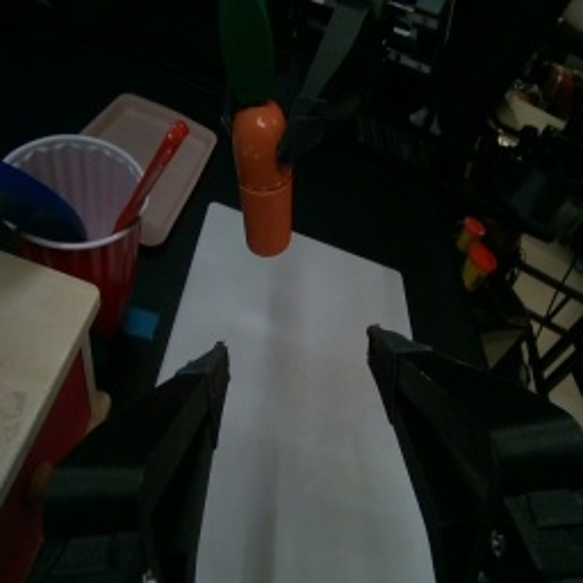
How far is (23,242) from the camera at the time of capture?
0.706 feet

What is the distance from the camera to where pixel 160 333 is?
33.3cm

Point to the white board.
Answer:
(297, 411)

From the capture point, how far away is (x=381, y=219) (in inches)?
21.41

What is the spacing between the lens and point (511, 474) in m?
0.07

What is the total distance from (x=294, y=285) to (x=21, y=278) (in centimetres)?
26.9

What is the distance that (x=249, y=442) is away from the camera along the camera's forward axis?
0.31 metres

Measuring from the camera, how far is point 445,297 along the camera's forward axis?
49.4 centimetres

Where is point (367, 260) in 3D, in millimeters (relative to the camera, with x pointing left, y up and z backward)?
(-101, 35, -482)

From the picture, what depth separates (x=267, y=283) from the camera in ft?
1.33

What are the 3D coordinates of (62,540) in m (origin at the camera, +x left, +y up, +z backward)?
(0.044, -0.036, -0.068)

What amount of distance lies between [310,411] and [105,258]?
202mm

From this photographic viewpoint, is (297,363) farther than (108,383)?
Yes

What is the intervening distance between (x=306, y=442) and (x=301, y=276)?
15.8 cm

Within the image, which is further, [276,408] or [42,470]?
[276,408]

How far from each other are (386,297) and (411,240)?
123mm

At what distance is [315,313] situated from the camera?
406 mm
